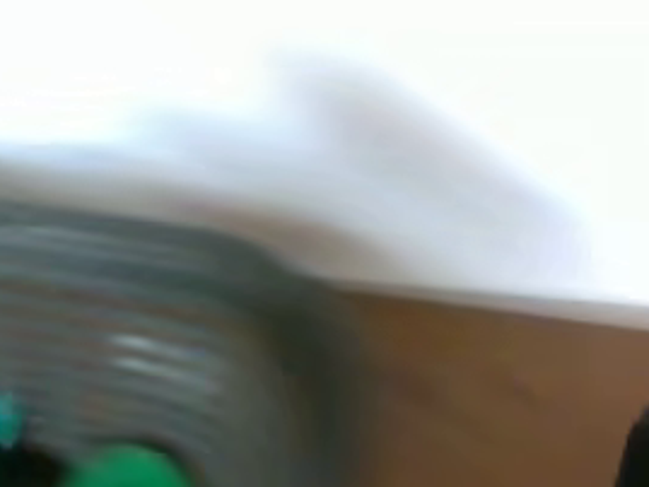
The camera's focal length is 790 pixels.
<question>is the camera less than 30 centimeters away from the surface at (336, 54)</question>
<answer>no</answer>
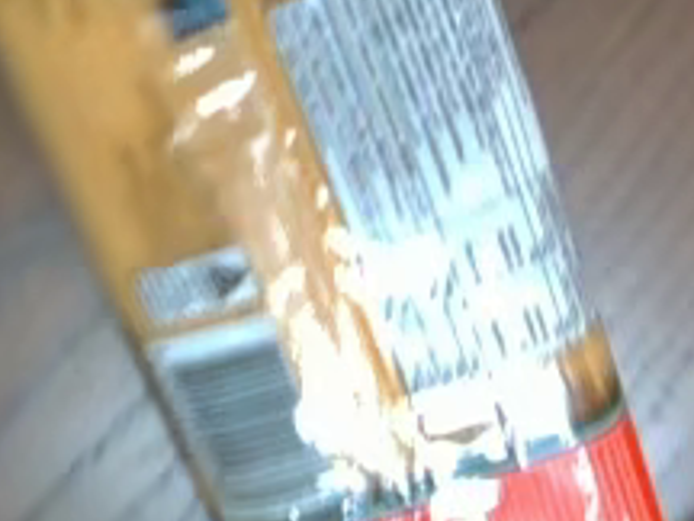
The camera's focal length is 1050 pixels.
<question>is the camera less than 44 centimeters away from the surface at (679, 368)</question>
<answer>yes</answer>
